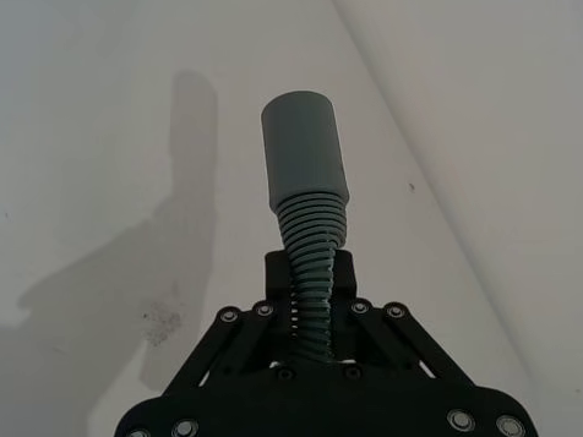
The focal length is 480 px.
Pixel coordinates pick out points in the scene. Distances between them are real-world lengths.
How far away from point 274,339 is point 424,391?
0.049 metres

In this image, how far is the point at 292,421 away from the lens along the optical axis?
0.342 feet

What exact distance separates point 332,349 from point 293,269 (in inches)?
1.10

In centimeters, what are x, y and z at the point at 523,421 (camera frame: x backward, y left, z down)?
(-10.7, -5.1, 4.5)

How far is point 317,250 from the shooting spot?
15.8 centimetres

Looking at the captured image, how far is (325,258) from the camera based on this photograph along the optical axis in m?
0.157

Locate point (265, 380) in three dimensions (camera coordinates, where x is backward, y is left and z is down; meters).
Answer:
(-0.115, 0.006, 0.038)

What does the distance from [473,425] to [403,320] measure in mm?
43

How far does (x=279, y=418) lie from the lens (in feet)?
0.344

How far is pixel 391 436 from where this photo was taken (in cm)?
10.1

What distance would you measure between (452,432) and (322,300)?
60 mm

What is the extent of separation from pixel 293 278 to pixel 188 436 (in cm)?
6.6

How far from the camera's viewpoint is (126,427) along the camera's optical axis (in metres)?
0.103

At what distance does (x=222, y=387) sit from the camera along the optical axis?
0.368ft

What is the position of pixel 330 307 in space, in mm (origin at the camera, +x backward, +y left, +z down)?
(-152, -12, 28)

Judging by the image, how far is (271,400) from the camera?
4.29 inches

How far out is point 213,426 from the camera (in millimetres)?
103
